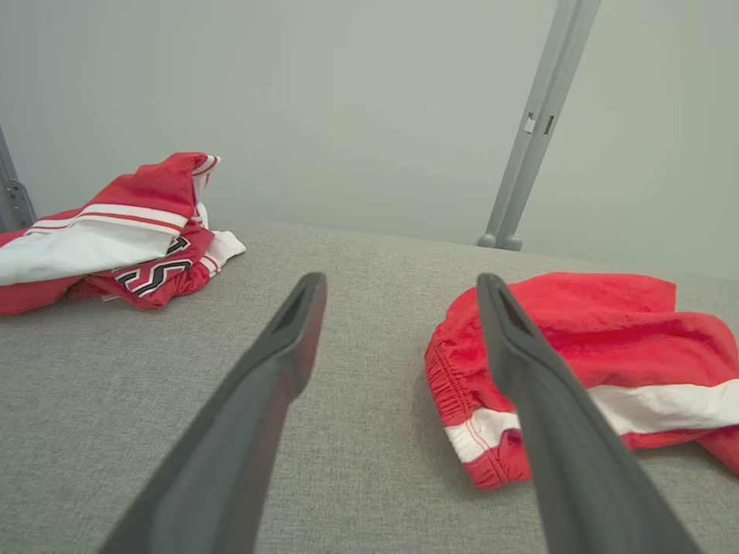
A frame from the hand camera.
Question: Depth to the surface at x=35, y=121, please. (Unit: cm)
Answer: I'd estimate 64.8 cm.

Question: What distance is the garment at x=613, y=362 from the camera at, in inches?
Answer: The depth is 9.3 in.

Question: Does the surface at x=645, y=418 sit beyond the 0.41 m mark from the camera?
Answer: no

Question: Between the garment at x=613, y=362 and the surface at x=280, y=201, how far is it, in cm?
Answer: They're about 63.8 cm apart.

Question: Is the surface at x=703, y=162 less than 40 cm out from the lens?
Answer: no

